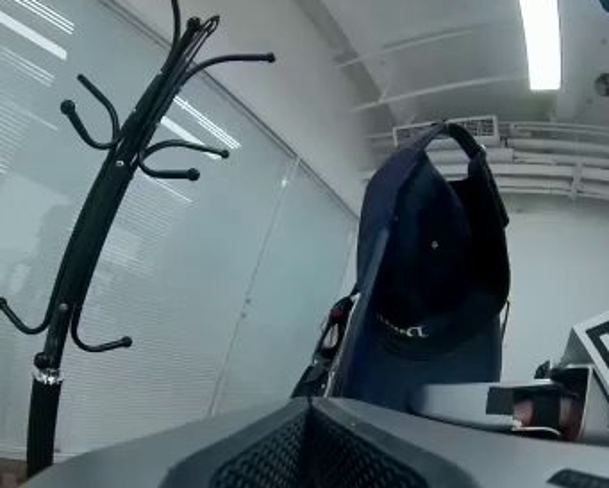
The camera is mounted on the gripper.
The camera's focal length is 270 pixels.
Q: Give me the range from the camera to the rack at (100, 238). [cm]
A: 34.0 centimetres
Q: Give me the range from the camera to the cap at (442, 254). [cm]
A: 21.0 centimetres
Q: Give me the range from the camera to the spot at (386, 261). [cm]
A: 19.9 centimetres
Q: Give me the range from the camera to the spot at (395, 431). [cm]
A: 7.0 centimetres
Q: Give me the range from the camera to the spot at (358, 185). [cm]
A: 254.6 centimetres
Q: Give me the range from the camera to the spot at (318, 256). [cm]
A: 223.7 centimetres
